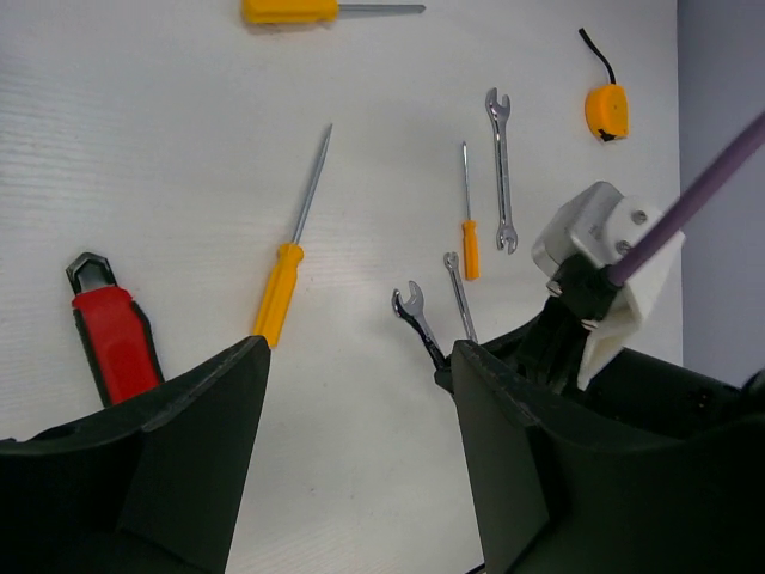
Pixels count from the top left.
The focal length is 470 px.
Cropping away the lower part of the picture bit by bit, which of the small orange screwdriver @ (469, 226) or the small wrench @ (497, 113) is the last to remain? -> the small wrench
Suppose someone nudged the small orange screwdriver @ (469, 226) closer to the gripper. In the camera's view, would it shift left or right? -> left
